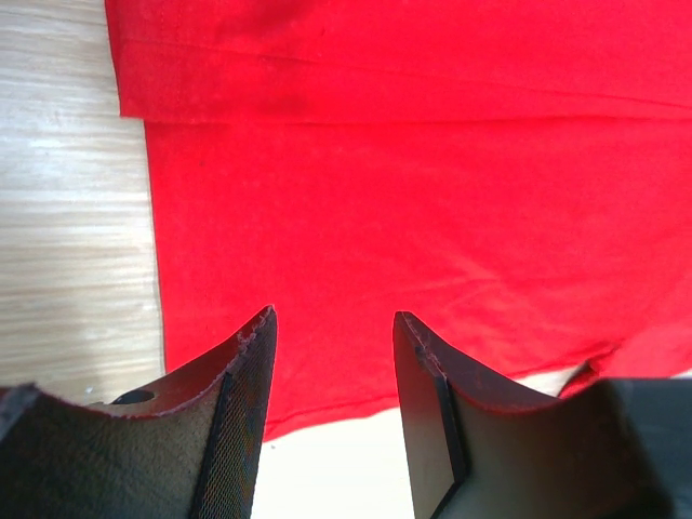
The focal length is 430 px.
A straight line from the surface at <176, 309> to the surface at <160, 146> would be 9.0 cm long.
Of the surface at <176, 309> and the surface at <160, 146>, the camera is closer to the surface at <160, 146>.
A string stretched from the surface at <338, 79> to the surface at <349, 188> would measure 5.5 cm.
